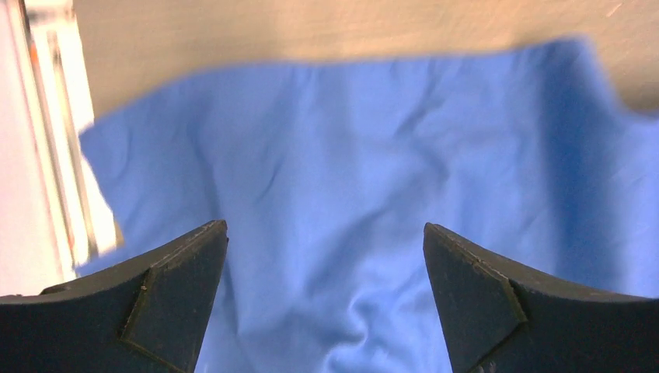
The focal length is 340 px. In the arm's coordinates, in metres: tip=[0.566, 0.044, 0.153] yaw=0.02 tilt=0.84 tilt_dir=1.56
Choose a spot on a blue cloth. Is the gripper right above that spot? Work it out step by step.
Blue cloth: pixel (490, 145)
Going straight down, the gripper lands at: (320, 204)
Gap right in the picture ≈ 0.140 m
Gap up in the picture ≈ 0.049 m
Picture right, in the arm's axes = (cos(yaw), sin(yaw)) = (cos(0.02), sin(0.02)) = (1.000, 0.020)
Picture up, in the arm's axes = (-sin(yaw), cos(yaw)) = (-0.020, 1.000)
Move = gap right × picture right + gap up × picture up = 0.140 × (1.000, 0.020) + 0.049 × (-0.020, 1.000) = (0.139, 0.052) m
New position = tip + move = (0.566, 0.044) + (0.139, 0.052) = (0.705, 0.096) m
Distance to move = √(0.139² + 0.052²) = 0.148 m
Lined up (within 0.02 m)? 0.148 ≥ 0.02, so no
